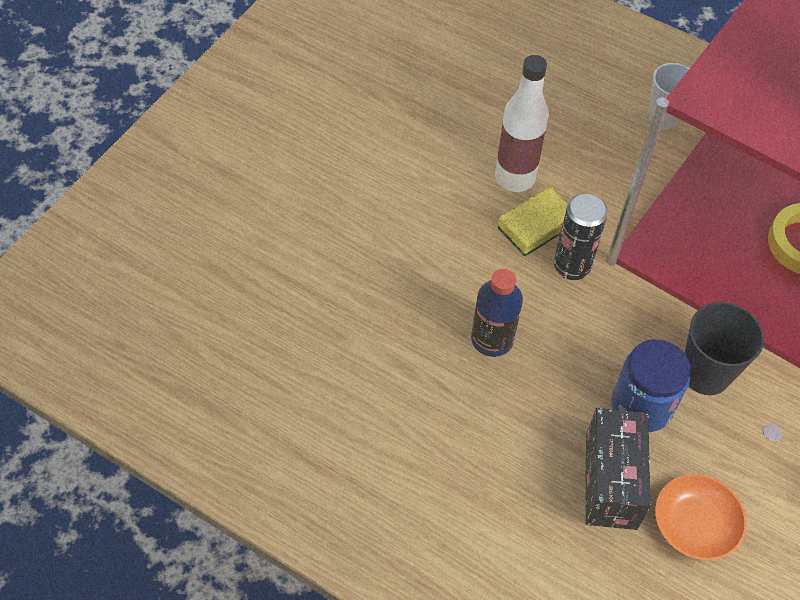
What's the length of the vector from the bottle at column 497, row 314 to the cup at column 722, row 343? Answer: ~1.0 feet.
What's the length of the vector from the jar at column 653, row 382 to the can at column 580, row 236? Answer: ~0.7 feet.
What's the length of the vector from the point at column 615, row 415 to the point at column 524, row 22? Answer: ~2.4 feet.
What's the length of the vector from the point at column 515, row 145 to the point at column 765, row 170? Answer: ~1.3 feet.
What's the length of the vector from the point at column 48, row 87 to the point at column 715, row 517? Answer: ~7.2 feet.
